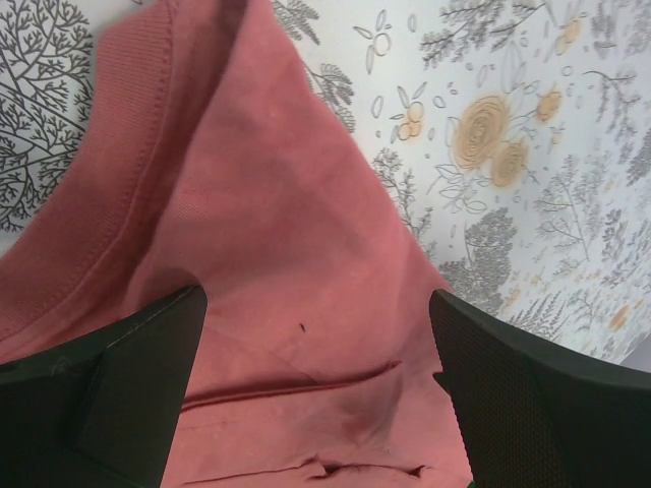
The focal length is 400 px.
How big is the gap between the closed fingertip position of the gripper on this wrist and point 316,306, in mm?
39

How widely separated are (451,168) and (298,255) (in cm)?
10.2

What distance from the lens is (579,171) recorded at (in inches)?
11.23

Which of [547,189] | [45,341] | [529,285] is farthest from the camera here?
[529,285]

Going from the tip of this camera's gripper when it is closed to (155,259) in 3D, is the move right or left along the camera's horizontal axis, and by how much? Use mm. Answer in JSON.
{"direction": "left", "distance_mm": 56}

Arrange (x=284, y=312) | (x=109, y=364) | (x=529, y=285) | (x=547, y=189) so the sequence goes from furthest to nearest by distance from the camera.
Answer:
(x=529, y=285) > (x=547, y=189) > (x=284, y=312) > (x=109, y=364)

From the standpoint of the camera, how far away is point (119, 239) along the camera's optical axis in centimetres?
13.4

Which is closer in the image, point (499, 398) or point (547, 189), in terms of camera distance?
point (499, 398)

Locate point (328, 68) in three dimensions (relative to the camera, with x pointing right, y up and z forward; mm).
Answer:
(4, 67, 149)

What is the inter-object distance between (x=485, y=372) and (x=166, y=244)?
10.8cm

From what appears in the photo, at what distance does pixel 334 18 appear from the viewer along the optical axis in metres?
0.141

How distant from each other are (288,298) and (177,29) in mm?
110

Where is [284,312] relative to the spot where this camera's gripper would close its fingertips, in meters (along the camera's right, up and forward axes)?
(-0.014, -0.011, 0.032)

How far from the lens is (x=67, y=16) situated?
10.5cm

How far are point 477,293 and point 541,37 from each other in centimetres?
17.2

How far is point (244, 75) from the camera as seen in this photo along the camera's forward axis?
4.96 inches

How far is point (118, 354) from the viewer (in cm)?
8.7

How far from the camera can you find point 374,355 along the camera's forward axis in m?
0.230

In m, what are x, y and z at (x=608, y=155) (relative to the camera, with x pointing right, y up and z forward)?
(0.219, 0.070, 0.297)

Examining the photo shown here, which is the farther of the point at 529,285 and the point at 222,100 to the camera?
the point at 529,285

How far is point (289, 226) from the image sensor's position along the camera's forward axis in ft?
0.525

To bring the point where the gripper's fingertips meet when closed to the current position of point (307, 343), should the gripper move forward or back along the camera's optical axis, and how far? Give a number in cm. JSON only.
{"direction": "forward", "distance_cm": 5.0}

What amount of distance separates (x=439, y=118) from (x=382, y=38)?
0.174ft

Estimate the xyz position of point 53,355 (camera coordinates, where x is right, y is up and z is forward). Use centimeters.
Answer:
(-5.6, -2.3, 8.3)

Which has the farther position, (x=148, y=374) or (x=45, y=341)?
(x=45, y=341)

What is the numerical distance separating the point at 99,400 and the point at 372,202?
5.00 inches

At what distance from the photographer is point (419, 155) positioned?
0.641 ft
